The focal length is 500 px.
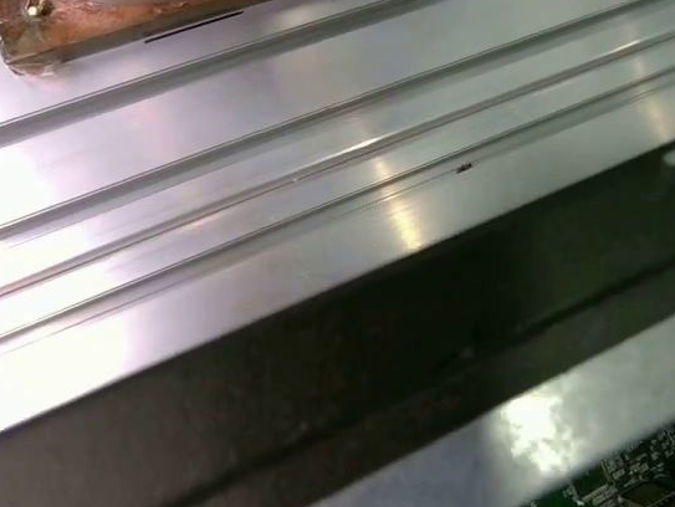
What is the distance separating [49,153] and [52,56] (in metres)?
0.039

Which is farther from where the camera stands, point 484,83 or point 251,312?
point 484,83

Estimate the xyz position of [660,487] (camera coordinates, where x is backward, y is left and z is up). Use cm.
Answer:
(-18.1, -12.2, -8.8)

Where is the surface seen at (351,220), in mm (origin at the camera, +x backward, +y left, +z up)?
(-210, -6, 14)

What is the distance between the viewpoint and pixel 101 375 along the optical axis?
0.602 ft

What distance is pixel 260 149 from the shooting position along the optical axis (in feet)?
0.695

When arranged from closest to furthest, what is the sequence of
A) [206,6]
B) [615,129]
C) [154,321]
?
[154,321]
[206,6]
[615,129]

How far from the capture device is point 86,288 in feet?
0.629

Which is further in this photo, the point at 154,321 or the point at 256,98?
the point at 256,98

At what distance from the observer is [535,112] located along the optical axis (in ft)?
0.761

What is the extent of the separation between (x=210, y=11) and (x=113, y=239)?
10.6 cm

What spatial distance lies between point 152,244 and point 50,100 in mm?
73

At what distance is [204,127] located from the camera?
0.688ft

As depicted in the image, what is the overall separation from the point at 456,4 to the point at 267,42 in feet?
0.303

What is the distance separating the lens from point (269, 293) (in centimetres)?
20.0

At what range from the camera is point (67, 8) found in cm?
19.9

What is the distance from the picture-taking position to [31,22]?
7.73 inches

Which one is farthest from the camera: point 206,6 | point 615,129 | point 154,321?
point 615,129

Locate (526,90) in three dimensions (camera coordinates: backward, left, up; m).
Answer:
(-0.233, -0.089, 0.077)

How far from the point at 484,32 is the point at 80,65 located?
18.1 cm

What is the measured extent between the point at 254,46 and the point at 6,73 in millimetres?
101

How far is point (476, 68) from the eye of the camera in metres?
0.232
